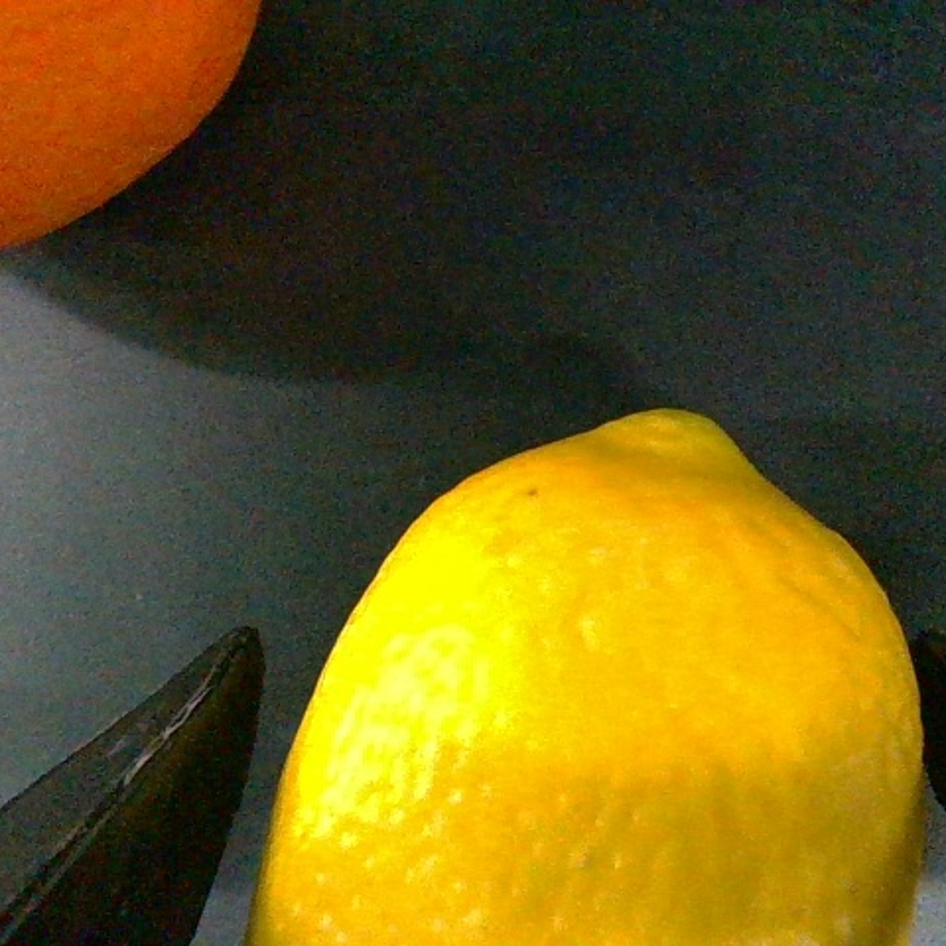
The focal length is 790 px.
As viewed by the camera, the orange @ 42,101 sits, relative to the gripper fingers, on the left.
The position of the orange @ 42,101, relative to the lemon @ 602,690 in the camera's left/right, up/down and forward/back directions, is 5.6 cm to the left, 5.6 cm up and 1.7 cm forward.
